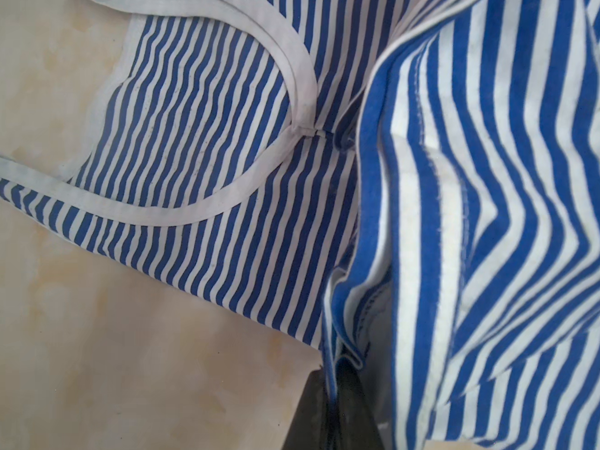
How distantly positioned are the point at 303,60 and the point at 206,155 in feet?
0.280

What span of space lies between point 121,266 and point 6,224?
0.374ft

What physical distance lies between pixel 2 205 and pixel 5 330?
90mm

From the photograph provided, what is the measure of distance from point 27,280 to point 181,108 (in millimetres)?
170

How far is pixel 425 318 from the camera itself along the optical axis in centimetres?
7.2

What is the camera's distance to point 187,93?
21.8cm

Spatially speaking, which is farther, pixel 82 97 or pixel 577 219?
pixel 82 97

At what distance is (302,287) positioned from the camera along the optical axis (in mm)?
182

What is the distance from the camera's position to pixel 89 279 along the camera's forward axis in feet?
0.769

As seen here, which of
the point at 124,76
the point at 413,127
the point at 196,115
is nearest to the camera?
the point at 413,127

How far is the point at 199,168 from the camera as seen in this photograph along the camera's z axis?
0.210 m

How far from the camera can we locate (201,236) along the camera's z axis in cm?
20.5

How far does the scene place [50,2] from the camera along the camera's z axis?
26.6 centimetres

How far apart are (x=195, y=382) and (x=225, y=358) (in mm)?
26

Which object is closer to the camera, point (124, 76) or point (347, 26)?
point (347, 26)

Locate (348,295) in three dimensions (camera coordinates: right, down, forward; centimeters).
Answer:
(1.4, 1.8, 8.5)

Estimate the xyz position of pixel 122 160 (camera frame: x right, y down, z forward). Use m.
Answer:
(-0.125, -0.044, 0.231)

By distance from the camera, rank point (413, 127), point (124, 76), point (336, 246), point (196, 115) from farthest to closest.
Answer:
point (124, 76) > point (196, 115) > point (336, 246) > point (413, 127)

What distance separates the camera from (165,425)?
8.19 inches

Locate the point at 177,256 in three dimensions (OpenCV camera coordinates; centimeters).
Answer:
(-7.8, 1.9, 21.0)

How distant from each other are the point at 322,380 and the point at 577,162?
4.51 inches

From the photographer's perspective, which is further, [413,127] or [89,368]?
[89,368]

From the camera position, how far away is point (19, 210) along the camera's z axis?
0.852 feet
